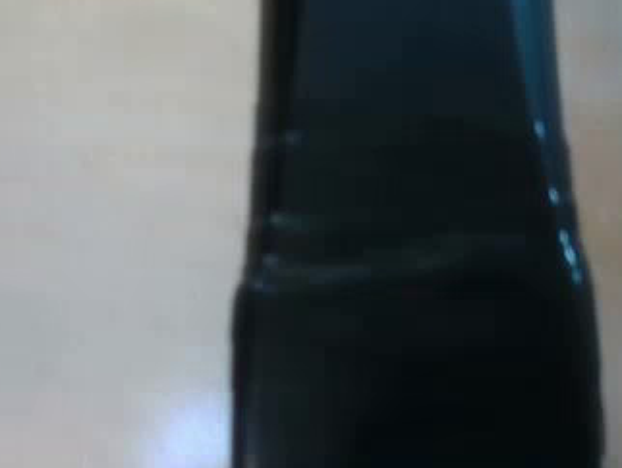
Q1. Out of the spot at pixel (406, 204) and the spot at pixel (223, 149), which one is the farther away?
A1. That's the spot at pixel (223, 149).

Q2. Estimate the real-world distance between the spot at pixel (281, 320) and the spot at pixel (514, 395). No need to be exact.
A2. They're about 18 millimeters apart.

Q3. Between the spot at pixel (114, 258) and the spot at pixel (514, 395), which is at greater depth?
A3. the spot at pixel (114, 258)

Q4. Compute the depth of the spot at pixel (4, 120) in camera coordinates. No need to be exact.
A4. Roughly 274 millimeters.

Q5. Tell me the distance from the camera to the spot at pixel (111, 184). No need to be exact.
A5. 272 millimeters, roughly.

